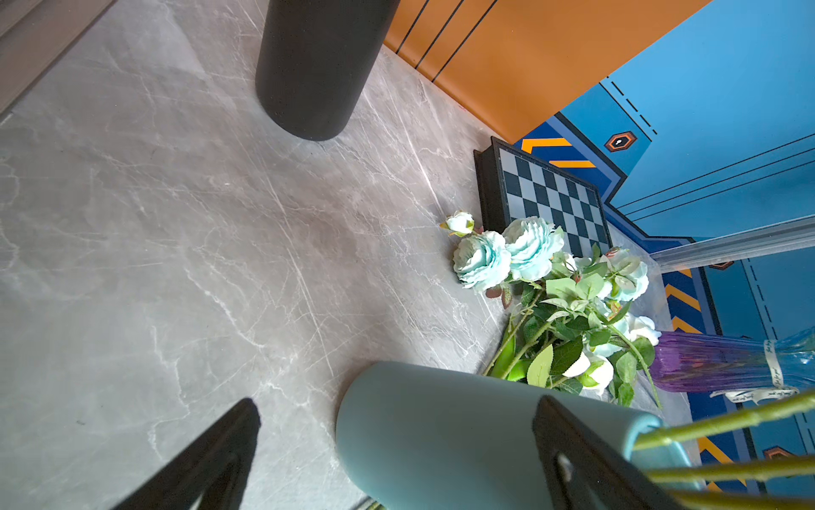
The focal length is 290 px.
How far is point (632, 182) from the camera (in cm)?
59.9
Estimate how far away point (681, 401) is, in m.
0.622
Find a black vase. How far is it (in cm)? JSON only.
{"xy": [324, 38], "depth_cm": 21.6}
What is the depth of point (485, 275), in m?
0.331
